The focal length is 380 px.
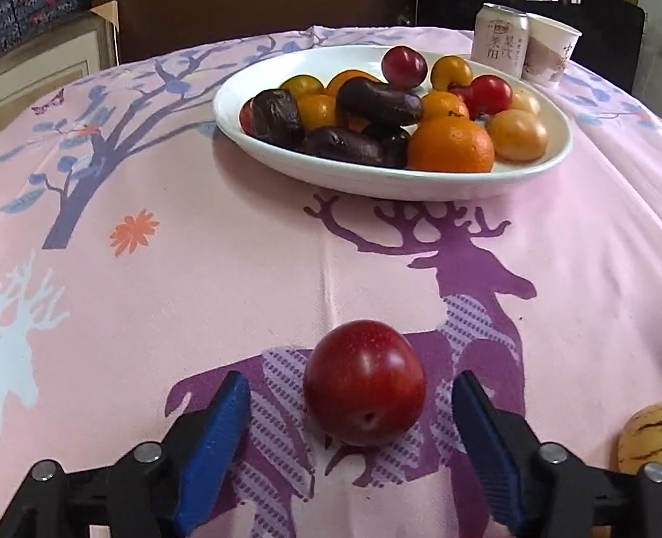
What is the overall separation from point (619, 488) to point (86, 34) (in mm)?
1263

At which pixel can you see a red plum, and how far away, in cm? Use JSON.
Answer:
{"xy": [364, 382], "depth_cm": 10.2}

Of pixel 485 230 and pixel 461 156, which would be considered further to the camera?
pixel 485 230

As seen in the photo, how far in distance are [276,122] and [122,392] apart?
0.149 metres

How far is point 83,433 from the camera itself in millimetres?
118

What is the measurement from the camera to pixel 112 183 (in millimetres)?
232

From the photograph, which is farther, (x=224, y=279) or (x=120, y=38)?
(x=120, y=38)

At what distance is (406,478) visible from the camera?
111mm

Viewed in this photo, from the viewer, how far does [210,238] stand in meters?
0.189

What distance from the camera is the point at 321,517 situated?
103 mm

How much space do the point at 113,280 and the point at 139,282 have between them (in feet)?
0.055

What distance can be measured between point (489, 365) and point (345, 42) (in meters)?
0.456

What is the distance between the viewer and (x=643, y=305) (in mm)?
154

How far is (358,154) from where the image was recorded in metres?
0.171

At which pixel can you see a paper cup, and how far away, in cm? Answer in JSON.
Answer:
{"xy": [552, 48], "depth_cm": 33.3}

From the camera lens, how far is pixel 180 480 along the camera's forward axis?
68 mm

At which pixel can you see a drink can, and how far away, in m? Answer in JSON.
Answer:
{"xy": [501, 40], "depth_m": 0.336}

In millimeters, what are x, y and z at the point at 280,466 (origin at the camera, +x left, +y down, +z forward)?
(18, 66, 115)

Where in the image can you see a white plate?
[293, 148]

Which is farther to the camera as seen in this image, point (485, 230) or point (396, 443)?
point (485, 230)

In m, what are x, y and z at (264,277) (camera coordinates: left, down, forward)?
(0.030, 0.004, 0.171)
